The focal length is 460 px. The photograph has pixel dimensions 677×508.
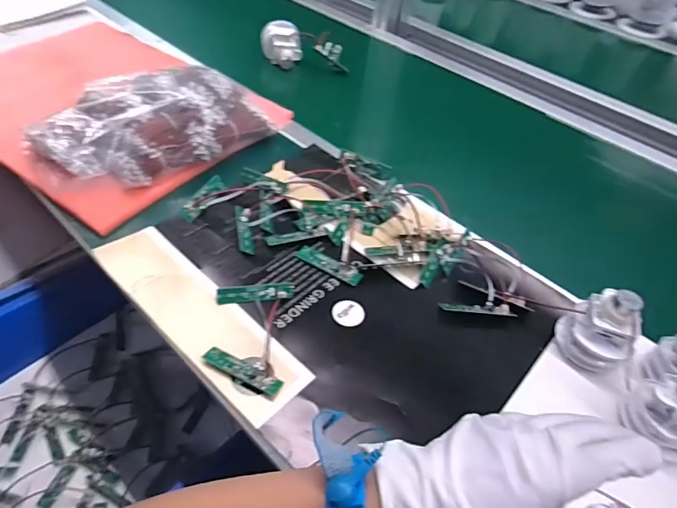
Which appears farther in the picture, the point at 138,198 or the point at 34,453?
the point at 34,453

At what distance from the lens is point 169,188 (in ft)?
2.043

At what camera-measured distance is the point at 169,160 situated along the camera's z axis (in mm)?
613

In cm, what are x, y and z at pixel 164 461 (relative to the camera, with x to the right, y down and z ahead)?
(-26.9, 32.1, 69.2)

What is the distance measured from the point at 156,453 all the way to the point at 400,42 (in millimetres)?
983

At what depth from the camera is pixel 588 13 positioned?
4.415 feet

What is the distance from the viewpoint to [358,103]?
4.123 ft

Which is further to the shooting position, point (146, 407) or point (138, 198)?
point (146, 407)

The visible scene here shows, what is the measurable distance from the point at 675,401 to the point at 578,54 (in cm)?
129.8

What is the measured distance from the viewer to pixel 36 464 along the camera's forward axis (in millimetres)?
674

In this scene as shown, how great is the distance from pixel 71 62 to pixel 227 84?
0.337 metres

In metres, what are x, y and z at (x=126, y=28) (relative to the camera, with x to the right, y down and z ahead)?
(-0.463, -0.490, 0.997)

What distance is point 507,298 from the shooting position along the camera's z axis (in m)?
0.528

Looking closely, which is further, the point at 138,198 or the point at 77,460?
the point at 77,460

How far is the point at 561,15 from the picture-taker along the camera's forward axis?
4.618 ft

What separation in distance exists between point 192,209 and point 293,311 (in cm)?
19.6

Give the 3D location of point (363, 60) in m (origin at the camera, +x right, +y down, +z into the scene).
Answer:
(0.061, -0.479, 1.148)

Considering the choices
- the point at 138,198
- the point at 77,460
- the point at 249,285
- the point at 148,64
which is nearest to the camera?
the point at 249,285

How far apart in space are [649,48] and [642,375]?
1.119m

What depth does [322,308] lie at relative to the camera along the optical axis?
510 mm

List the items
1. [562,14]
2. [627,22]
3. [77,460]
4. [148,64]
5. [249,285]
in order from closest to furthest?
[249,285]
[77,460]
[148,64]
[627,22]
[562,14]

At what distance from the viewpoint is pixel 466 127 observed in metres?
0.871

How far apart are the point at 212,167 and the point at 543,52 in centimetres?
127.1
